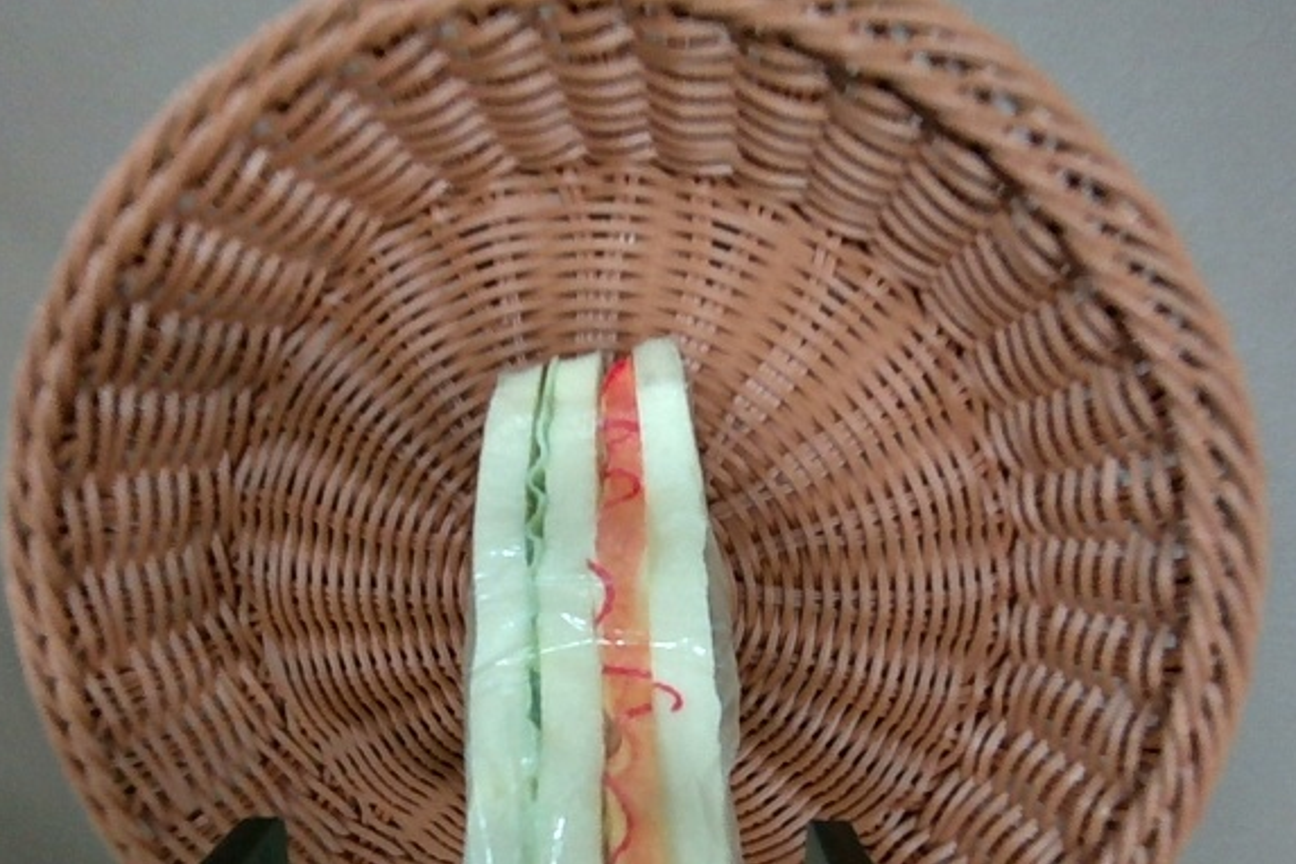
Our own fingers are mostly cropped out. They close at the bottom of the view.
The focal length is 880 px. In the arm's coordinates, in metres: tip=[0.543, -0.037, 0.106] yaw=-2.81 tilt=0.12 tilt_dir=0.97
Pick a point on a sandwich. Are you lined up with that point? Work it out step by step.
Sandwich: at (602, 722)
Spot straight below the gripper: (554, 833)
Gap right in the image ≈ 0.008 m
Gap up in the image ≈ 0.020 m
Image right, in the arm's axes = (cos(yaw), sin(yaw)) = (cos(-2.81), sin(-2.81)) = (-0.946, -0.326)
Image up, in the arm's axes = (-sin(yaw), cos(yaw)) = (0.326, -0.946)
Move = gap right * image right + gap up * image up = 0.008 * (-0.946, -0.326) + 0.020 * (0.326, -0.946) = (-0.001, -0.022) m
New position = tip + move = (0.543, -0.037) + (-0.001, -0.022) = (0.542, -0.059) m
Distance to move = sqrt((-0.001)^2 + (-0.022)^2) = 0.022 m
Lined up (within 0.02 m)? 0.022 >= 0.02, so no
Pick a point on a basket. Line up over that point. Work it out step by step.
Basket: at (975, 451)
Spot straight below the gripper: (554, 833)
Gap right in the image ≈ 0.098 m
Gap up in the image ≈ 0.060 m
Image right, in the arm's axes = (cos(yaw), sin(yaw)) = (cos(-2.81), sin(-2.81)) = (-0.946, -0.326)
Image up, in the arm's axes = (-sin(yaw), cos(yaw)) = (0.326, -0.946)
Move = gap right * image right + gap up * image up = 0.098 * (-0.946, -0.326) + 0.060 * (0.326, -0.946) = (-0.073, -0.089) m
New position = tip + move = (0.543, -0.037) + (-0.073, -0.089) = (0.470, -0.126) m
Distance to move = sqrt((-0.073)^2 + (-0.089)^2) = 0.115 m
Lined up before the move (within 0.02 m)? 0.115 >= 0.02, so no
